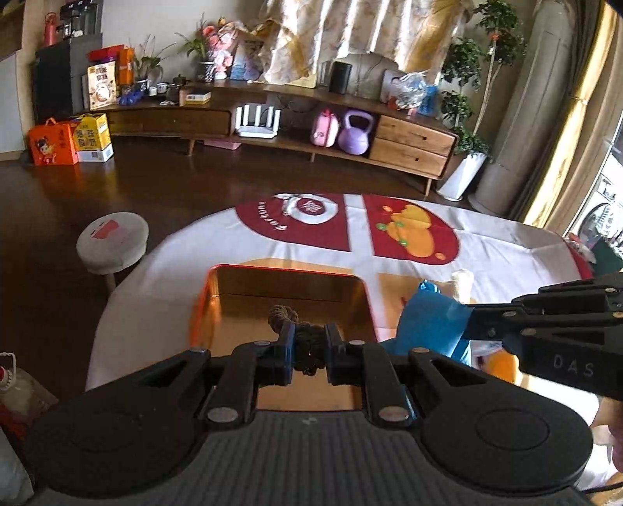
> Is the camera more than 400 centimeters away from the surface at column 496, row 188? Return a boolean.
False
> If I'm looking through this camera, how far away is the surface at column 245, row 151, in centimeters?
185.5 centimeters
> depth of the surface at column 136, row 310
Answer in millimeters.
329 millimeters
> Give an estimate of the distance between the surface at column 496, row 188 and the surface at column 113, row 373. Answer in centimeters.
223.8 centimeters
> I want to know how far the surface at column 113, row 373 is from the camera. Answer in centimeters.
26.0 centimeters
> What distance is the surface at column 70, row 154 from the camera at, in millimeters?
1410 millimeters
